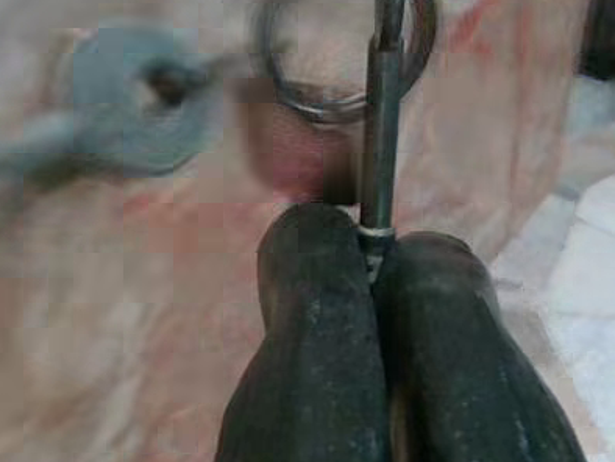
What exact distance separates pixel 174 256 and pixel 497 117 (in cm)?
40.0

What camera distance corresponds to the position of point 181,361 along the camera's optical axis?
1.311ft

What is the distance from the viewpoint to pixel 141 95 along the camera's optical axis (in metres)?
0.292

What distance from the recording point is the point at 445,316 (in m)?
0.071

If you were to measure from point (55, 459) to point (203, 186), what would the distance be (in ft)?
0.548

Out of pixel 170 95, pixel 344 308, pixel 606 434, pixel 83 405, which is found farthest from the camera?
pixel 606 434

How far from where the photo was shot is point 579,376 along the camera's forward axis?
3.084 ft

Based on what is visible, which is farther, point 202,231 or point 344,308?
point 202,231

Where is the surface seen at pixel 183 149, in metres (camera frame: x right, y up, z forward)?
(-0.063, 0.041, 0.325)

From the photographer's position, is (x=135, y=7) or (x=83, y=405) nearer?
(x=135, y=7)

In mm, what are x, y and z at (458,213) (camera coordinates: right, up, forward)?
(153, 18, 653)

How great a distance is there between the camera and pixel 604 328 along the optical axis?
99.0cm

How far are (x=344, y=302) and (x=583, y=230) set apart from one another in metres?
1.166

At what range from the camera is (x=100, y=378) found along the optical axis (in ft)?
1.147

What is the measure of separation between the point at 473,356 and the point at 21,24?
0.755 feet

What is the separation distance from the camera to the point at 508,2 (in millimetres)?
541

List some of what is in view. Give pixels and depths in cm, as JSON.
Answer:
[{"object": "key", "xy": [120, 124], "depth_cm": 28.9}]

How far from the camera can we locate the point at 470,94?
55.9cm
